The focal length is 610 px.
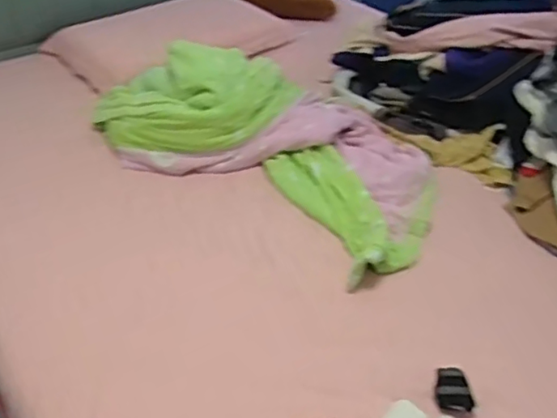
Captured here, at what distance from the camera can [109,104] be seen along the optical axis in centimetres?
157.7

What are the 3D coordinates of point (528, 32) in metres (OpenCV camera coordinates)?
(0.687, -0.485, 1.686)

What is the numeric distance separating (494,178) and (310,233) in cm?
50.3

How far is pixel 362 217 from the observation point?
4.216ft

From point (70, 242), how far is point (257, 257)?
14.84 inches

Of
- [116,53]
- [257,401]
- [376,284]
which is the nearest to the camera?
[257,401]

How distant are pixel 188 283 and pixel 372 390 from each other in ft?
1.298

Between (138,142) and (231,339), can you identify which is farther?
(138,142)

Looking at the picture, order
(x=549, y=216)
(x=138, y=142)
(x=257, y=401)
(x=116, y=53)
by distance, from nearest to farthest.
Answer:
(x=257, y=401), (x=549, y=216), (x=138, y=142), (x=116, y=53)

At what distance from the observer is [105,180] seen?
58.82 inches

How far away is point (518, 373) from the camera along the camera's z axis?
1162 millimetres

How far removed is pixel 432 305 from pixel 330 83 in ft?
2.954

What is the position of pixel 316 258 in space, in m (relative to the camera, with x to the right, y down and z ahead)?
(0.079, 0.105, 1.279)

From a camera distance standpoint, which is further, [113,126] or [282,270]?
[113,126]

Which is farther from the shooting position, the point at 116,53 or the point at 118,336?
the point at 116,53

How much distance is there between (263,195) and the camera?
1429 millimetres

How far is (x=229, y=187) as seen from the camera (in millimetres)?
1454

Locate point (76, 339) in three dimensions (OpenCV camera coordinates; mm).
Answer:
(-348, 224, 1038)

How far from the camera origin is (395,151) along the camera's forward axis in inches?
62.04

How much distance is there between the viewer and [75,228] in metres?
1.246

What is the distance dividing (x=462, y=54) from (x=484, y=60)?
0.061 meters

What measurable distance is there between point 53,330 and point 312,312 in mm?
473

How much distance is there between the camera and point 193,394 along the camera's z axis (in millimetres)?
1010
